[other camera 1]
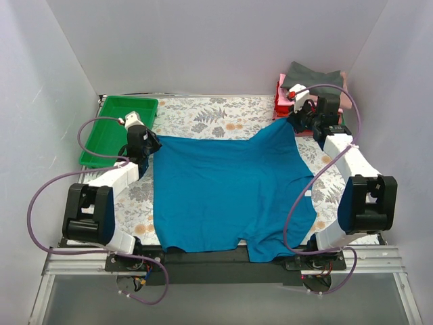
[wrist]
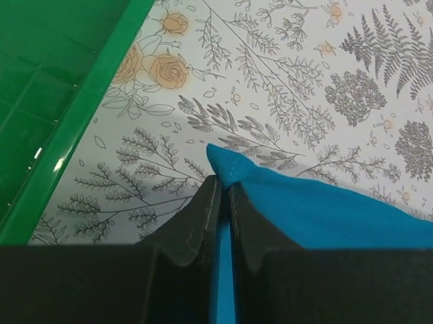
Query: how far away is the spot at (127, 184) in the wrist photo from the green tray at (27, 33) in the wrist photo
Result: around 115 millimetres
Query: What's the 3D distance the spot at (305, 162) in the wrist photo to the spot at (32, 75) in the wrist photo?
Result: around 212 millimetres
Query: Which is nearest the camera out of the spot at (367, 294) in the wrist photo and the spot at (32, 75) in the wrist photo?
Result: the spot at (367, 294) in the wrist photo
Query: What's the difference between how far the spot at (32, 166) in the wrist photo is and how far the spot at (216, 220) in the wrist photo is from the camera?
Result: around 112 millimetres
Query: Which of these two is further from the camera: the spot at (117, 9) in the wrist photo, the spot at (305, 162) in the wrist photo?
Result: the spot at (305, 162) in the wrist photo
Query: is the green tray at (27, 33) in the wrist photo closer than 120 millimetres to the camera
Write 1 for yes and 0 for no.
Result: 0
